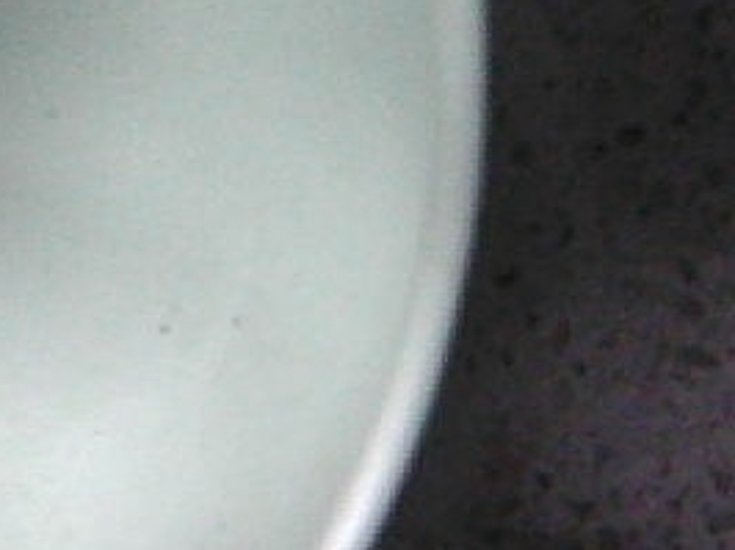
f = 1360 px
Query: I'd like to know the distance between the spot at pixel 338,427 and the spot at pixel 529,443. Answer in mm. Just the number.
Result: 41
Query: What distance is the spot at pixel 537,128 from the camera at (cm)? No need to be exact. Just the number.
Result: 14
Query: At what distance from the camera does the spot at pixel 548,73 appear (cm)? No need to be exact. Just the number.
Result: 14
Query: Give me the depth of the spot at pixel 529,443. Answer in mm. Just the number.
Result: 140
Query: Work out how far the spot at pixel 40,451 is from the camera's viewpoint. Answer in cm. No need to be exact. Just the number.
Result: 14
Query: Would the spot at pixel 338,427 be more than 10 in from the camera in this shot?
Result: no
